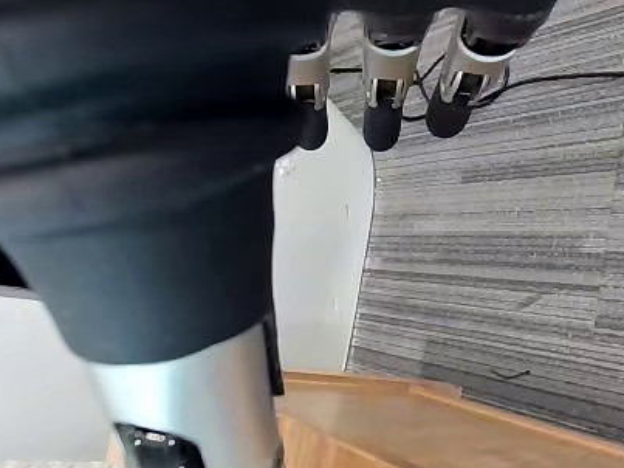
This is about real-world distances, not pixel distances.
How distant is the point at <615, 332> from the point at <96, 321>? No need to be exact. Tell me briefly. 57 cm or so.
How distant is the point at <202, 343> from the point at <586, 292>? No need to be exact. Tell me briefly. 57 cm or so.
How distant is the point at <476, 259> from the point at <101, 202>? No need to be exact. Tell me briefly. 64 cm or so.
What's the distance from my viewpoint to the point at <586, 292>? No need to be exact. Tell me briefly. Close to 53 cm.
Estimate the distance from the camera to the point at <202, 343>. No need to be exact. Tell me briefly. Its depth is about 6 cm.
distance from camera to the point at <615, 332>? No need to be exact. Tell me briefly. It's about 49 cm away.
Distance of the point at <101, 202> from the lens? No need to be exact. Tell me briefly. Approximately 5 cm.
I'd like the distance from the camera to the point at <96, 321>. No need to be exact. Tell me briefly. Depth: 6 cm.
